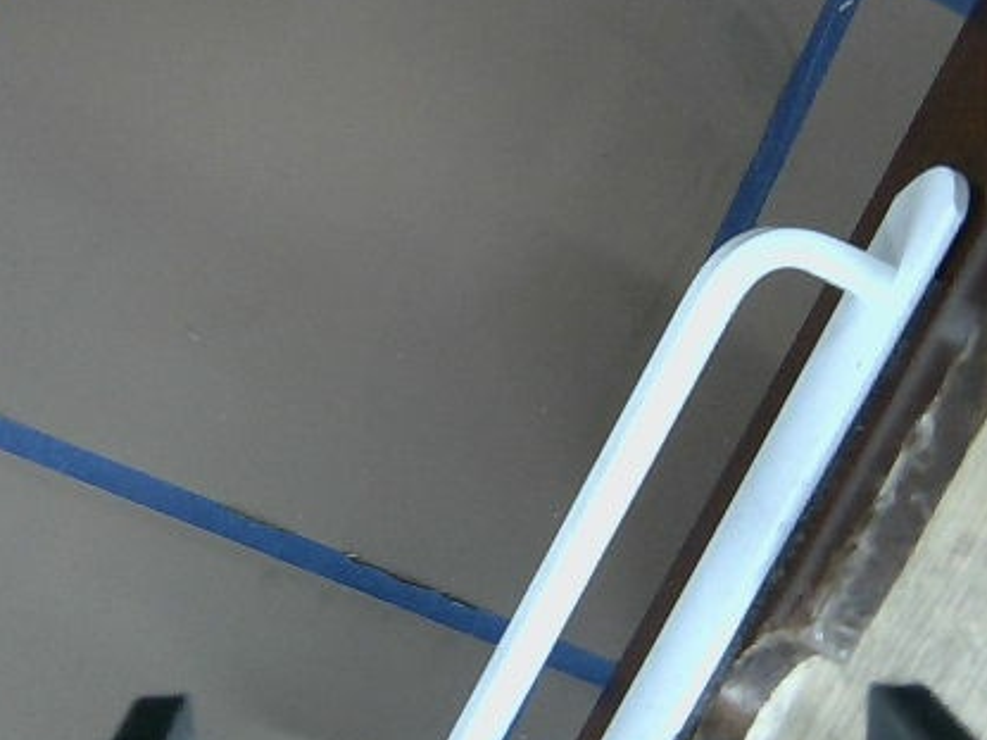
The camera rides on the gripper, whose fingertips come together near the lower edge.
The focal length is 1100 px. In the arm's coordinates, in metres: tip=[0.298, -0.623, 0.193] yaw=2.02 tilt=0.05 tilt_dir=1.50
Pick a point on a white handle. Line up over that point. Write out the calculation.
White handle: at (888, 274)
Spot straight below the gripper: (452, 419)
Gap right in the picture ≈ 0.073 m
Gap up in the picture ≈ 0.058 m
Picture right, in the arm's axes = (cos(yaw), sin(yaw)) = (cos(2.02), sin(2.02)) = (-0.434, 0.901)
Picture up, in the arm's axes = (-sin(yaw), cos(yaw)) = (-0.901, -0.434)
Move = gap right × picture right + gap up × picture up = 0.073 × (-0.434, 0.901) + 0.058 × (-0.901, -0.434) = (-0.084, 0.041) m
New position = tip + move = (0.298, -0.623) + (-0.084, 0.041) = (0.214, -0.582) m
Distance to move = √((-0.084)² + 0.041²) = 0.093 m
Lined up already (within 0.02 m)? 0.093 ≥ 0.02, so no
